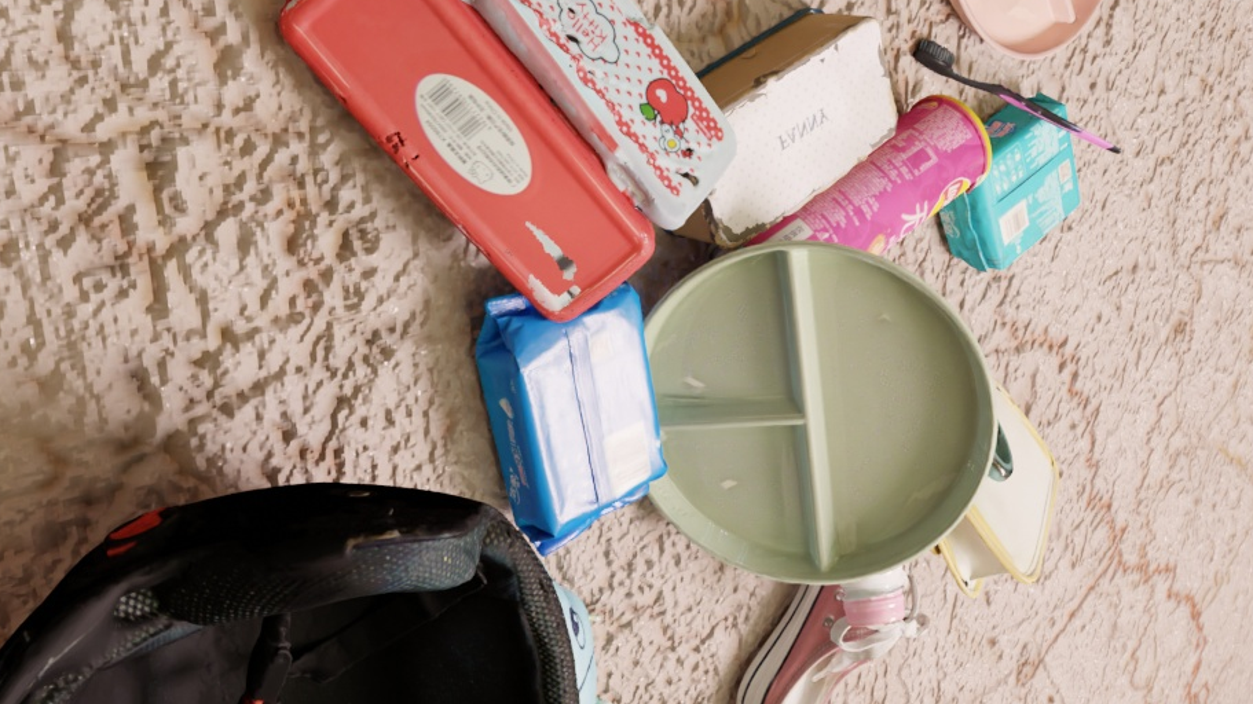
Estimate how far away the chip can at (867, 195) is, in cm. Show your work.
Opposite edges: (754, 244), (939, 95)
Real size parallel to the image plane ≈ 15.7 cm
Size in the image = sqrt((939 - 754)^2 + (244 - 95)^2) = 238 px
Focal length ≈ 1260 px
Depth = focal length * real size / size in the image = 1260 * 15.7 / 238 = 83.1 cm
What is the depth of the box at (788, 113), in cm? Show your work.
Opposite edges: (676, 232), (895, 99)
Real size parallel to the image plane ≈ 15.6 cm
Size in the image = sqrt((895 - 676)^2 + (232 - 99)^2) = 256 px
Depth = focal length * real size / size in the image = 1260 * 15.6 / 256 = 76.8 cm
